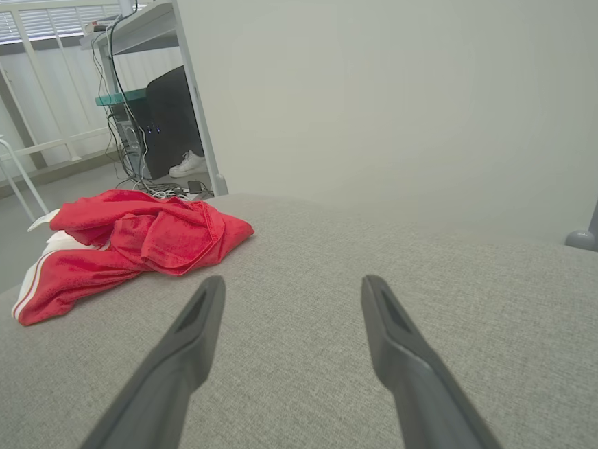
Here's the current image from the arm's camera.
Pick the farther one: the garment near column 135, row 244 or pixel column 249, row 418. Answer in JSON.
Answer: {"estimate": "garment near column 135, row 244"}
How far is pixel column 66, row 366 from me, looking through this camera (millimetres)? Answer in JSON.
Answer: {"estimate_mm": 239}
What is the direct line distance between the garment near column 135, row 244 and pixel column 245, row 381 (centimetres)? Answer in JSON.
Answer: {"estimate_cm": 18.8}
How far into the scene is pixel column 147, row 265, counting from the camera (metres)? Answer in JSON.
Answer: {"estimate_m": 0.327}
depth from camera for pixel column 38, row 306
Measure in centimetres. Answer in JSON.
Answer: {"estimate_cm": 29.6}
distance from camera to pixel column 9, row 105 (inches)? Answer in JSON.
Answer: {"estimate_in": 86.3}
